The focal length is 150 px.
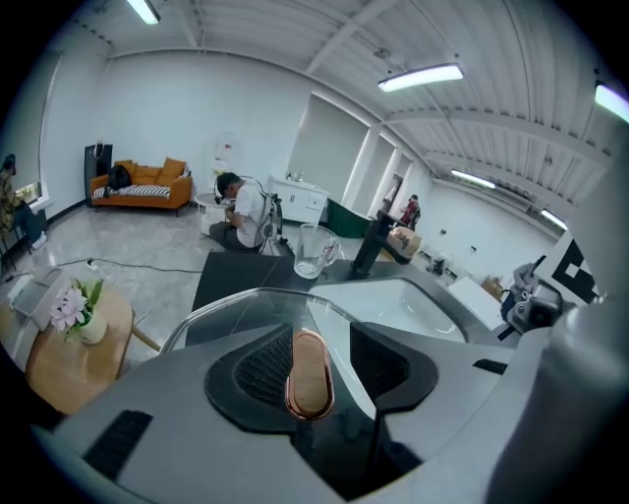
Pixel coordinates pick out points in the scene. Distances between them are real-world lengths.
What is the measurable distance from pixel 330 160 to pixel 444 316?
10.689ft

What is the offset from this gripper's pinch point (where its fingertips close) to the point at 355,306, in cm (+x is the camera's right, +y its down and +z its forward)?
(7.4, 7.4, 21.3)

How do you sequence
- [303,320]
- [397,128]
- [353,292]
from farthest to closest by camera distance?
[397,128]
[353,292]
[303,320]

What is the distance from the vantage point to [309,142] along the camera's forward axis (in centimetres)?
246.3

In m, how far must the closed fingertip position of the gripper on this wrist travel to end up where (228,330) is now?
0.149

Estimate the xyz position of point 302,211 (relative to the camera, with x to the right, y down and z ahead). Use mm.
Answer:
(-310, -728, 2651)

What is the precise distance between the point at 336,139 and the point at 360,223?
1886 mm

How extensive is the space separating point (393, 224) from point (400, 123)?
3987mm

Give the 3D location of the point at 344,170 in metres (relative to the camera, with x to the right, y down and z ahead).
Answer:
(0.573, -1.823, 3.118)

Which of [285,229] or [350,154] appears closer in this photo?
[285,229]

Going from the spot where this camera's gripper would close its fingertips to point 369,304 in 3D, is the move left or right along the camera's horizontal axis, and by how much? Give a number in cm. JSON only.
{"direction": "right", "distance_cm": 11.5}

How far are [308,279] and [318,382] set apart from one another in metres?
0.233

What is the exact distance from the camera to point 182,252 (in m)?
1.204

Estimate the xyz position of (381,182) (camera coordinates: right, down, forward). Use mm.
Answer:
(1692, -1851, 3648)

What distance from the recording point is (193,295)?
901 mm

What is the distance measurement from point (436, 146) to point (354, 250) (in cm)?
350.6

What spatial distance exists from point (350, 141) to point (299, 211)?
197.4 centimetres

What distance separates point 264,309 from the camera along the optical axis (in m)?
0.214

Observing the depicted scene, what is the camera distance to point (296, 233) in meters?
2.528

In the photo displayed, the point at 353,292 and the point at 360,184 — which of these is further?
the point at 360,184

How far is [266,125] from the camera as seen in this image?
6.516ft

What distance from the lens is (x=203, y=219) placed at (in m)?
1.499

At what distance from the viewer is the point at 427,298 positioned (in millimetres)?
441

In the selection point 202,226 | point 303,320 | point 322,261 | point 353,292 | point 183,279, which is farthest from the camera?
point 202,226

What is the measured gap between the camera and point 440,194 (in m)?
4.081

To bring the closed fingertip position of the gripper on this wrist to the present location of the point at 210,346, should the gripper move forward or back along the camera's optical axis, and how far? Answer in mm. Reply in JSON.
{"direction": "back", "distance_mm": 50}

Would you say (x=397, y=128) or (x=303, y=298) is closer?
(x=303, y=298)
